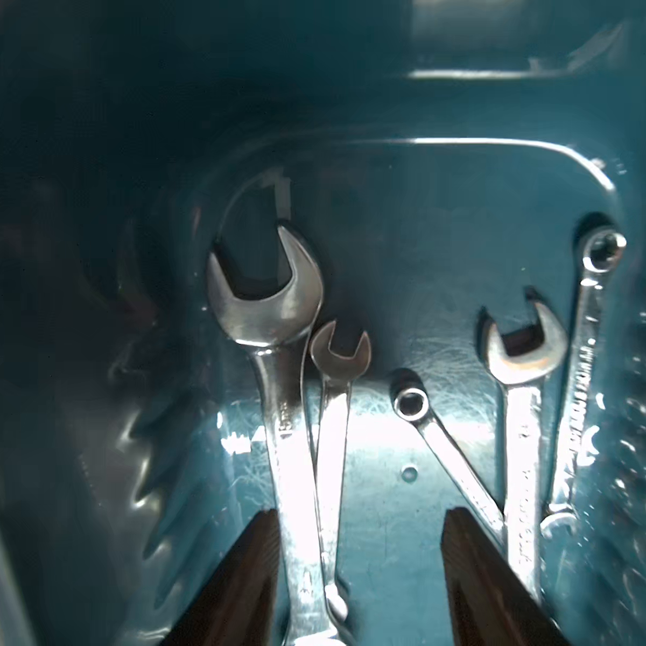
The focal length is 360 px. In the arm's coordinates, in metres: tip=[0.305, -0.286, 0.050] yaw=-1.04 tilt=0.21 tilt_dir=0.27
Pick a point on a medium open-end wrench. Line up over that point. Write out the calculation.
Medium open-end wrench: at (524, 371)
Spot straight below the gripper: (356, 445)
Error right in the image ~ 0.056 m
Error up in the image ~ 0.028 m
Image right, in the arm's axes = (cos(yaw), sin(yaw)) = (cos(-1.04), sin(-1.04)) = (0.506, -0.862)
Image up, in the arm's axes = (-sin(yaw), cos(yaw)) = (0.862, 0.506)
Move = error right * image right + error up * image up = 0.056 * (0.506, -0.862) + 0.028 * (0.862, 0.506) = (0.052, -0.034) m
Goal = tip + move = (0.305, -0.286) + (0.052, -0.034) = (0.357, -0.320) m
Length of the move = sqrt(0.052**2 + (-0.034)**2) = 0.062 m
Lined up before the move (within 0.02 m)? 0.062 >= 0.02, so no
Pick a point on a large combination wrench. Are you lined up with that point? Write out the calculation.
Large combination wrench: at (267, 322)
Spot straight below the gripper: (356, 445)
Error right in the image ~ -0.027 m
Error up in the image ~ 0.043 m
Image right, in the arm's axes = (cos(yaw), sin(yaw)) = (cos(-1.04), sin(-1.04)) = (0.506, -0.862)
Image up, in the arm's axes = (-sin(yaw), cos(yaw)) = (0.862, 0.506)
Move = error right * image right + error up * image up = -0.027 * (0.506, -0.862) + 0.043 * (0.862, 0.506) = (0.023, 0.045) m
Goal = tip + move = (0.305, -0.286) + (0.023, 0.045) = (0.328, -0.241) m
Length of the move = sqrt(0.023**2 + 0.045**2) = 0.051 m
Lined up (within 0.02 m)? 0.051 >= 0.02, so no
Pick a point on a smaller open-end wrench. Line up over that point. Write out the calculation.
Smaller open-end wrench: at (339, 367)
Spot straight below the gripper: (356, 445)
Error right in the image ~ -0.005 m
Error up in the image ~ 0.029 m
Image right, in the arm's axes = (cos(yaw), sin(yaw)) = (cos(-1.04), sin(-1.04)) = (0.506, -0.862)
Image up, in the arm's axes = (-sin(yaw), cos(yaw)) = (0.862, 0.506)
Move = error right * image right + error up * image up = -0.005 * (0.506, -0.862) + 0.029 * (0.862, 0.506) = (0.022, 0.019) m
Goal = tip + move = (0.305, -0.286) + (0.022, 0.019) = (0.327, -0.267) m
Length of the move = sqrt(0.022**2 + 0.019**2) = 0.029 m
Lined up before the move (within 0.02 m)? 0.029 >= 0.02, so no
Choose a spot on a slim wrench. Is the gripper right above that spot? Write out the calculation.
Slim wrench: at (603, 249)
Spot straight below the gripper: (356, 445)
Error right in the image ~ 0.077 m
Error up in the image ~ 0.064 m
Image right, in the arm's axes = (cos(yaw), sin(yaw)) = (cos(-1.04), sin(-1.04)) = (0.506, -0.862)
Image up, in the arm's axes = (-sin(yaw), cos(yaw)) = (0.862, 0.506)
Move = error right * image right + error up * image up = 0.077 * (0.506, -0.862) + 0.064 * (0.862, 0.506) = (0.094, -0.034) m
Goal = tip + move = (0.305, -0.286) + (0.094, -0.034) = (0.399, -0.320) m
Length of the move = sqrt(0.094**2 + (-0.034)**2) = 0.100 m
Lined up (within 0.02 m)? 0.100 >= 0.02, so no
